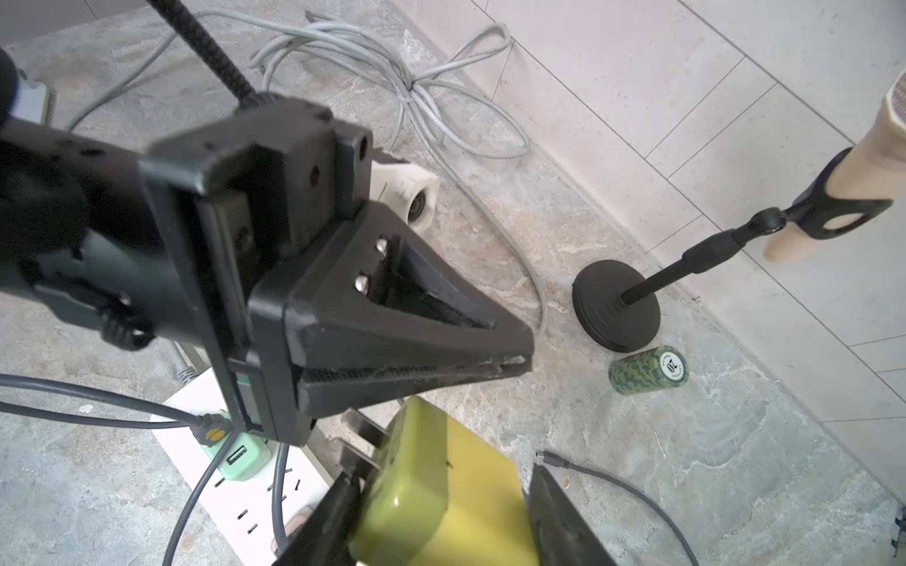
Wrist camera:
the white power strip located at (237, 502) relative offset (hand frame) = Left 158 millimeters; down 153 millimeters; forward 92 millimeters.
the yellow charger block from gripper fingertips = 26 millimeters.
